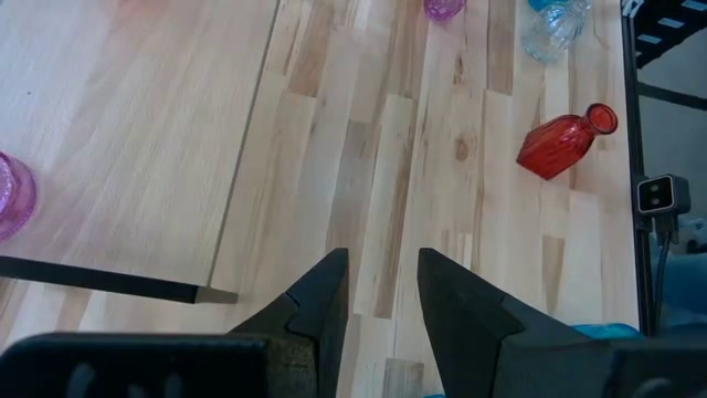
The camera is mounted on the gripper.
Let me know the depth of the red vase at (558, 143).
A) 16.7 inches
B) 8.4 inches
A) 16.7 inches

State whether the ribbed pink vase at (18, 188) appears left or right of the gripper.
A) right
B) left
B) left

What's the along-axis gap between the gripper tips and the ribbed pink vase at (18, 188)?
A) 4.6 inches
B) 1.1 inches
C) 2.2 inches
A) 4.6 inches

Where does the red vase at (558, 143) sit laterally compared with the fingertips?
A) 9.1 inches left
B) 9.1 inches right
B) 9.1 inches right

